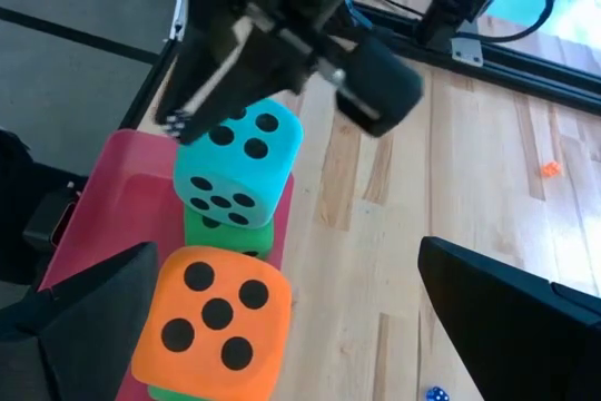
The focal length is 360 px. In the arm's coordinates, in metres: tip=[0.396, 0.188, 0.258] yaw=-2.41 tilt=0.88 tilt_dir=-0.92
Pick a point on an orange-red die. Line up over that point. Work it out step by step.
Orange-red die: at (215, 318)
Spot straight below the gripper: (264, 326)
Offset right in the picture: about -0.027 m
Offset up in the picture: about 0.003 m
Picture right, in the arm's axes = (cos(yaw), sin(yaw)) = (cos(-2.41), sin(-2.41)) = (-0.744, -0.668)
Picture up, in the arm's axes = (-sin(yaw), cos(yaw)) = (0.668, -0.744)
Move = offset right * picture right + offset up * picture up = -0.027 * (-0.744, -0.668) + 0.003 * (0.668, -0.744) = (0.022, 0.016) m
Target = tip + move = (0.396, 0.188) + (0.022, 0.016) = (0.418, 0.204) m
Distance to move = sqrt(0.022^2 + 0.016^2) = 0.027 m
Already lined up (within 0.02 m)? 0.027 >= 0.02, so no
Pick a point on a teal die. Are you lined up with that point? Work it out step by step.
Teal die: at (240, 167)
Spot straight below the gripper: (264, 326)
Offset right in the picture: about -0.016 m
Offset up in the picture: about 0.100 m
Picture right, in the arm's axes = (cos(yaw), sin(yaw)) = (cos(-2.41), sin(-2.41)) = (-0.744, -0.668)
Picture up, in the arm's axes = (-sin(yaw), cos(yaw)) = (0.668, -0.744)
Move = offset right * picture right + offset up * picture up = -0.016 * (-0.744, -0.668) + 0.100 * (0.668, -0.744) = (0.079, -0.064) m
Target = tip + move = (0.396, 0.188) + (0.079, -0.064) = (0.475, 0.124) m
Distance to move = sqrt(0.079^2 + (-0.064)^2) = 0.102 m
Lined up (within 0.02 m)? 0.102 >= 0.02, so no
